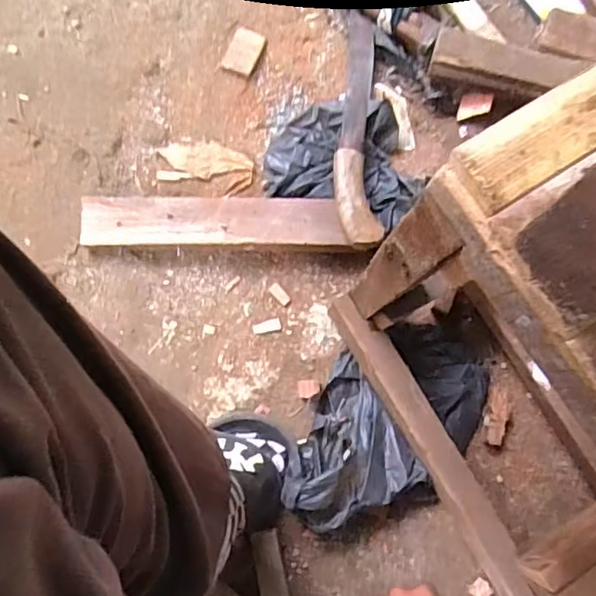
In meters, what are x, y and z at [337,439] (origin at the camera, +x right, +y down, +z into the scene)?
(0.045, 0.162, 0.647)

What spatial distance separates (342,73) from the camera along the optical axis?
72.5 centimetres

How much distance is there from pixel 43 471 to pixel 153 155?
24.09 inches

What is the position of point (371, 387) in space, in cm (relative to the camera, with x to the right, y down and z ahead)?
(8.4, 10.2, 64.7)

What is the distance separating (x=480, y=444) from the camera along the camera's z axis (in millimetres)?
648

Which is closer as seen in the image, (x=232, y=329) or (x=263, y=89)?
(x=232, y=329)

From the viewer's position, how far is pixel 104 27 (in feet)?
2.45

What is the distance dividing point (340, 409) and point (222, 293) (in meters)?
0.20

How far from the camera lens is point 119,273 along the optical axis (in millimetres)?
678

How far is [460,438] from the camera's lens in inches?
25.32

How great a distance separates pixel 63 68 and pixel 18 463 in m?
0.71

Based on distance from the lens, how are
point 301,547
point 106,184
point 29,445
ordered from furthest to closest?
point 106,184
point 301,547
point 29,445

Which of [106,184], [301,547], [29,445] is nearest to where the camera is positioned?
[29,445]

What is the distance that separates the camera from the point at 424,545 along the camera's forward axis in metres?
0.63

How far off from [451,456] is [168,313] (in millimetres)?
354

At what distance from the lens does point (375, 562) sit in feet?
2.06

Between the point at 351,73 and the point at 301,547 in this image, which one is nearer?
the point at 301,547

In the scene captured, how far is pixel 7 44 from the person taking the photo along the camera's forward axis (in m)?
0.75

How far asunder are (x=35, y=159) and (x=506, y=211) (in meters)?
0.62

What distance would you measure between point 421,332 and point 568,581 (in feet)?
0.91

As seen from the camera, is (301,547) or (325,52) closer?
(301,547)

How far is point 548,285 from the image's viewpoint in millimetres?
251

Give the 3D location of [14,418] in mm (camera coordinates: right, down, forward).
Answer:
(-73, 31, 147)
